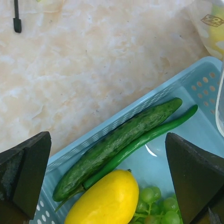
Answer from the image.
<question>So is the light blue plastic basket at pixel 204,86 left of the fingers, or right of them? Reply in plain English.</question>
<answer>With respect to the fingers, the light blue plastic basket at pixel 204,86 is located on the right.</answer>
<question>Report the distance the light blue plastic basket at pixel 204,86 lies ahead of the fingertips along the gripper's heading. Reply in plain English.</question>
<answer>Counting only the direction the gripper points, the light blue plastic basket at pixel 204,86 is ahead of the jaw tips by 12.5 centimetres.</answer>
